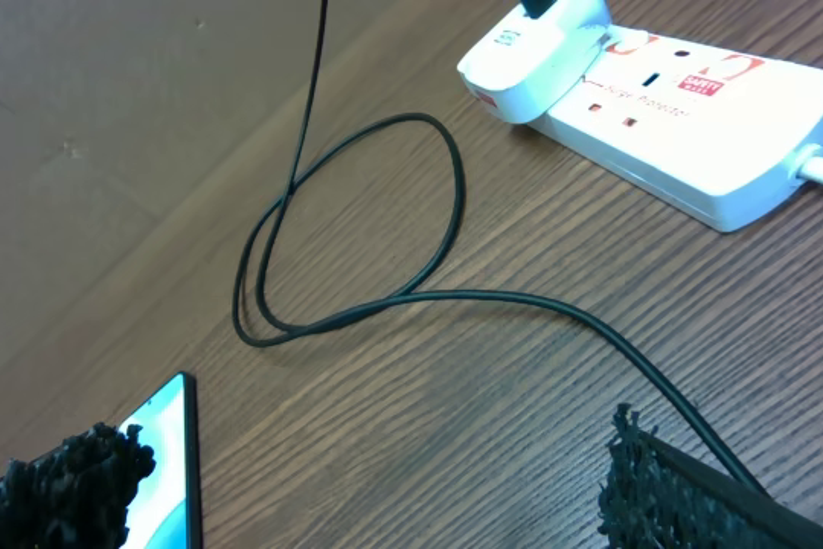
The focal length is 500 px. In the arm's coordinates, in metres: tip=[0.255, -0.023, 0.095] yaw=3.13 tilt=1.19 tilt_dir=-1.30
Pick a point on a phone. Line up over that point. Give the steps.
Phone: at (165, 505)
Spot straight below the gripper: (559, 546)
Gap right in the image ≈ -0.218 m
Gap up in the image ≈ 0.038 m
Image right, in the arm's axes = (cos(yaw), sin(yaw)) = (cos(3.13), sin(3.13)) = (-1.000, 0.012)
Image up, in the arm's axes = (-sin(yaw), cos(yaw)) = (-0.012, -1.000)
Move = gap right × image right + gap up × image up = -0.218 × (-1.000, 0.012) + 0.038 × (-0.012, -1.000) = (0.218, -0.041) m
Target = tip + move = (0.255, -0.023) + (0.218, -0.041) = (0.473, -0.064) m
Length of the move = √(0.218² + (-0.041)²) = 0.222 m
Already lined up (within 0.02 m)? 0.222 ≥ 0.02, so no
